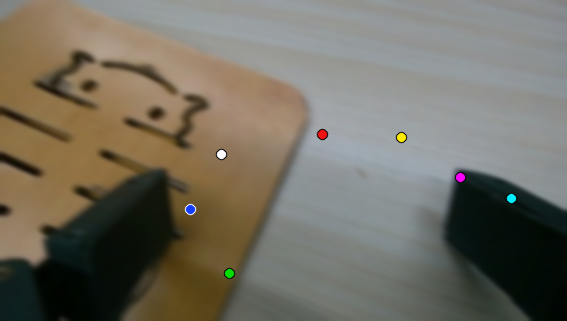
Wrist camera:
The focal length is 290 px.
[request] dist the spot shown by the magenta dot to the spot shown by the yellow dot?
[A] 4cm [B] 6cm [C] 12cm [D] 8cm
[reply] [A] 4cm
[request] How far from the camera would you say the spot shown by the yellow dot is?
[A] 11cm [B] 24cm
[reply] [A] 11cm
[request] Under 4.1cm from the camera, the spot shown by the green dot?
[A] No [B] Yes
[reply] [A] No
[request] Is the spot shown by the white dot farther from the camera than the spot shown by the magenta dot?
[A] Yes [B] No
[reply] [A] Yes
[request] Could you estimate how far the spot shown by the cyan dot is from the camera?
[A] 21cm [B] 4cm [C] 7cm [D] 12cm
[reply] [C] 7cm
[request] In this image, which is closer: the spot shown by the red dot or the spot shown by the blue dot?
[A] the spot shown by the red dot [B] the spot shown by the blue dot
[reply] [B] the spot shown by the blue dot
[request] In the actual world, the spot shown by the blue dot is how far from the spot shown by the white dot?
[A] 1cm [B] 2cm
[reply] [B] 2cm
